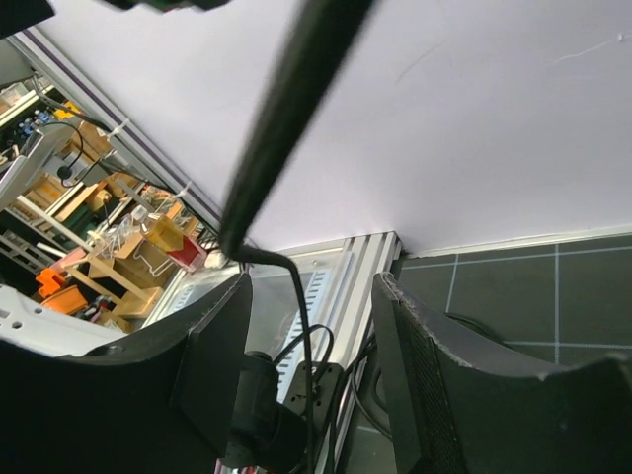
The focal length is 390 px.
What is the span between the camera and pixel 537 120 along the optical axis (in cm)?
37.2

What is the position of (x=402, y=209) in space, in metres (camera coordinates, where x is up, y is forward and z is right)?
(0.037, 0.534, 0.117)

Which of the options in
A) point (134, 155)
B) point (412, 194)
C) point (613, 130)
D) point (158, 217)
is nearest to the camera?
point (613, 130)

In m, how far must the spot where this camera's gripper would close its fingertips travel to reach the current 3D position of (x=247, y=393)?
0.24

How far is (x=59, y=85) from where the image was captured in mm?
537

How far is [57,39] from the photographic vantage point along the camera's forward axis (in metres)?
0.51

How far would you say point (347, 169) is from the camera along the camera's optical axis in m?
0.52

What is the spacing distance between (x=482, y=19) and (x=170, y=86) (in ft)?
1.24

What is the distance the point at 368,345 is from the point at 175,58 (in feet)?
1.37

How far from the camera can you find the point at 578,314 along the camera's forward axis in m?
0.35

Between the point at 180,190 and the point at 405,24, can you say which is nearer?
the point at 405,24

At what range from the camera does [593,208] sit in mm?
412

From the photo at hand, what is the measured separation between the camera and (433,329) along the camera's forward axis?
9.0 centimetres

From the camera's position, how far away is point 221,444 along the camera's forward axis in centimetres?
10.6

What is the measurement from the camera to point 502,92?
14.36 inches

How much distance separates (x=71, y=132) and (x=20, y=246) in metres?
3.53

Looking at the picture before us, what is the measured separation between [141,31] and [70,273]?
2933 millimetres

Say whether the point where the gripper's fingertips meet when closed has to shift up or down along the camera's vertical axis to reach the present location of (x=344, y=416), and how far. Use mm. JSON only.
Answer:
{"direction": "down", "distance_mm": 176}

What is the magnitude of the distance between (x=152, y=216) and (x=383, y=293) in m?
0.78

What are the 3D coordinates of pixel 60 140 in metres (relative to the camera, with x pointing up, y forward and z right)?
(0.158, 0.630, -0.423)

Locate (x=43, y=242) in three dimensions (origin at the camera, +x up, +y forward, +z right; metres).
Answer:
(-0.052, 3.348, -2.393)

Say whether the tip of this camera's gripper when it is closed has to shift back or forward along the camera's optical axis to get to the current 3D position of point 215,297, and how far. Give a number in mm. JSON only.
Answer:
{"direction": "back", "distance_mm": 36}

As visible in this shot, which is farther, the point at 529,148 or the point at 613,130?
the point at 529,148

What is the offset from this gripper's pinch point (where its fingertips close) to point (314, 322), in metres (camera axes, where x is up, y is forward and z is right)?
(-0.101, 0.389, -0.001)

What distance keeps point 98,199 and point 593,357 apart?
12.097 feet

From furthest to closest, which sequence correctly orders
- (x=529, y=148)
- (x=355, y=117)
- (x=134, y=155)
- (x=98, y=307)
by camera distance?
(x=98, y=307) > (x=134, y=155) > (x=355, y=117) > (x=529, y=148)

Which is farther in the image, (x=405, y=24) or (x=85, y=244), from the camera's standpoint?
(x=85, y=244)
